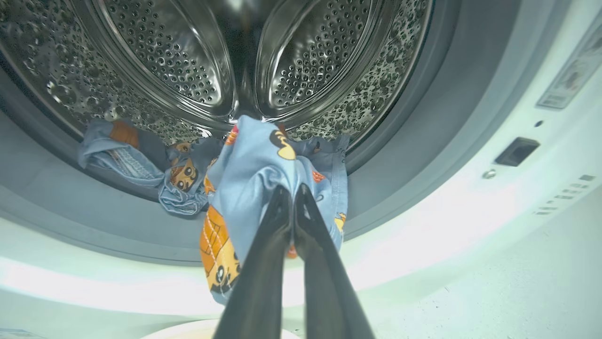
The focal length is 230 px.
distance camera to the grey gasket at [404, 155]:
17.5 cm.
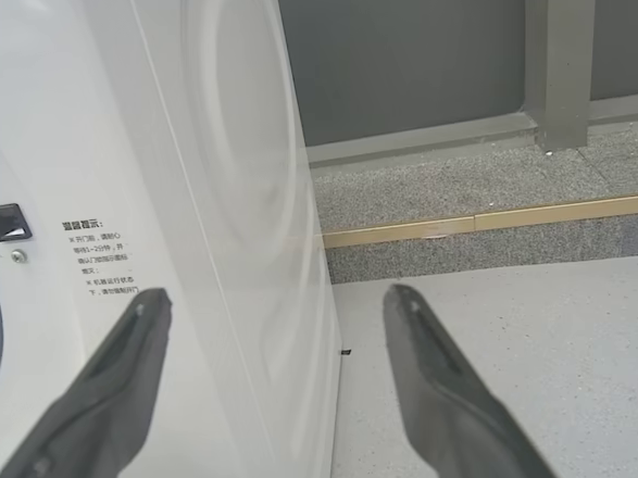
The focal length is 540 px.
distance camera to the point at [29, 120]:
25.0 cm.
